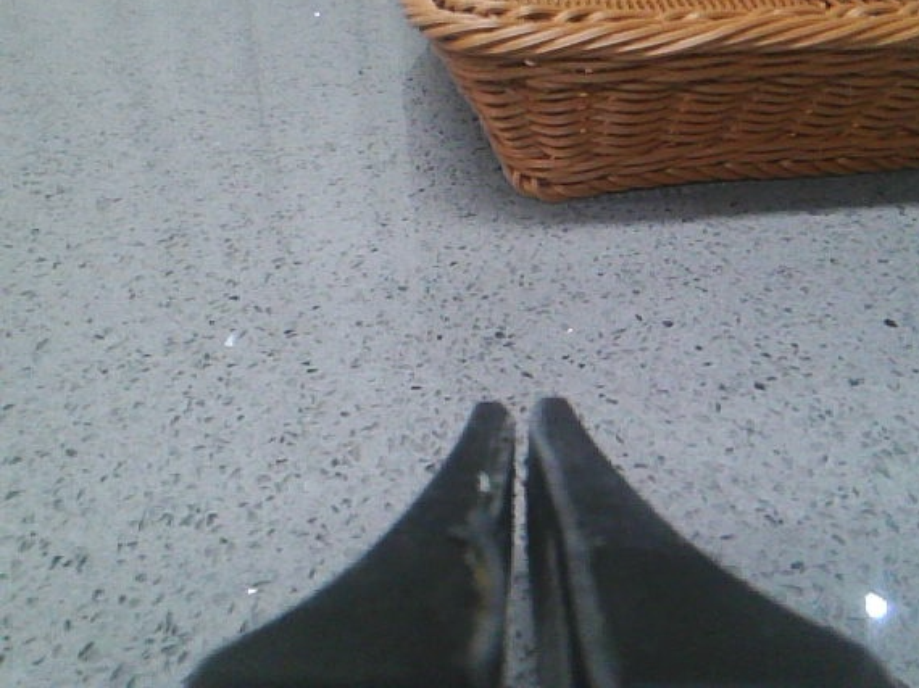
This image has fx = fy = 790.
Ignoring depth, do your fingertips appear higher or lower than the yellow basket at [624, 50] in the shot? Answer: Lower.
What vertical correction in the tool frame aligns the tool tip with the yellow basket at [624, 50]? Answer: 53 mm up.
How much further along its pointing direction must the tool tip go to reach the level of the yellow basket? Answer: About 113 mm.
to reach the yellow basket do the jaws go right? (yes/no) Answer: Yes.
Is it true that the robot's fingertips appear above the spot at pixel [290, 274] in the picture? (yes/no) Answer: No.
